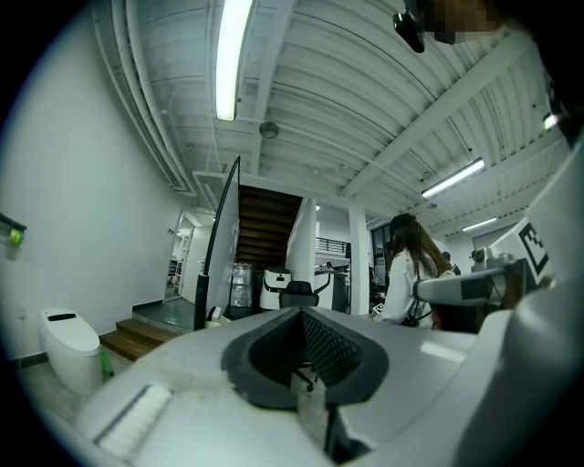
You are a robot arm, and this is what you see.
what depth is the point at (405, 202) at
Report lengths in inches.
Approximately 100.8 inches.
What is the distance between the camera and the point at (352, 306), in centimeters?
I'd estimate 210.0 centimeters.
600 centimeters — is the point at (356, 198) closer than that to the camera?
yep
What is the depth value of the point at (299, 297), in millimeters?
Around 1631 millimeters.
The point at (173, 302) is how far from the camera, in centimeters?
Roughly 228.3 centimeters from the viewpoint.
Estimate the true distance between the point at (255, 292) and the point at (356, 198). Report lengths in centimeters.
roughly 279.6 centimeters
